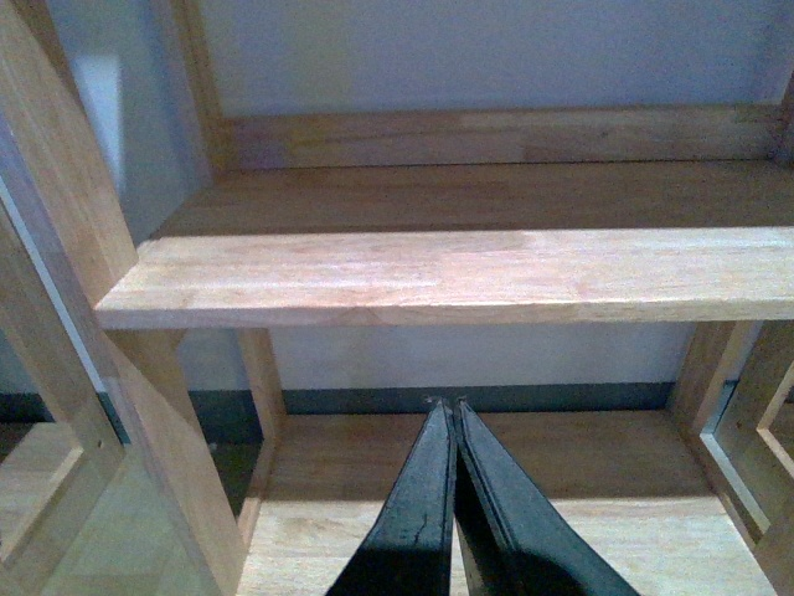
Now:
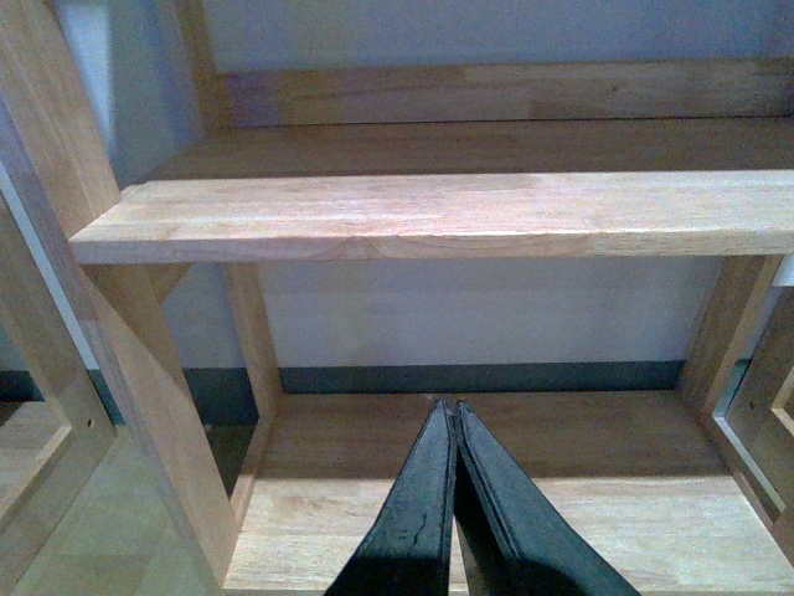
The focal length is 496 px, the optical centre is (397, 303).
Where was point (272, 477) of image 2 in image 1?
[277, 499]
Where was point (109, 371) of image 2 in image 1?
[128, 421]
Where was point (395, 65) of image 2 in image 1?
[394, 110]
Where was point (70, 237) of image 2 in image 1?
[94, 306]
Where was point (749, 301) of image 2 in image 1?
[735, 330]
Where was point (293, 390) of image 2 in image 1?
[296, 411]
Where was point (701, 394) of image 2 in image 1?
[690, 415]
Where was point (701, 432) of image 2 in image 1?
[689, 453]
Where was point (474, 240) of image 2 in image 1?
[468, 309]
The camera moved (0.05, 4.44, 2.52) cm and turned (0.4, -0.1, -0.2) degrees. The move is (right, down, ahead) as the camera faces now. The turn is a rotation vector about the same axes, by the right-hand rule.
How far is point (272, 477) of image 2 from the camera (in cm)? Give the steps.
In image 1: (277, 499)
Lens distortion: small
Corrected for the turn = (277, 499) rotated by (-0.4, 0.1, 0.2) degrees = (277, 503)
Disparity in y = 503 − 477 = 26 px
Pixels from centre = 503 − 303 = 200 px
Depth = (focal length × move down − pixels from centre × move ahead) ÷ disparity = (496 × 4.44 − 200 × 2.52) ÷ 26 = (2202.24 − 504) ÷ 26 = 1698.24 ÷ 26 = 65.3 cm
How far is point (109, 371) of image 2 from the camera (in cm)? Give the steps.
In image 1: (128, 421)
Lens distortion: small
Corrected for the turn = (128, 421) rotated by (-0.4, 0.1, 0.2) degrees = (128, 424)
Disparity in y = 424 − 371 = 53 px
Pixels from centre = 424 − 303 = 121 px
Depth = (focal length × move down − pixels from centre × move ahead) ÷ disparity = (496 × 4.44 − 121 × 2.52) ÷ 53 = (2202.24 − 304.92) ÷ 53 = 1897.32 ÷ 53 = 35.8 cm
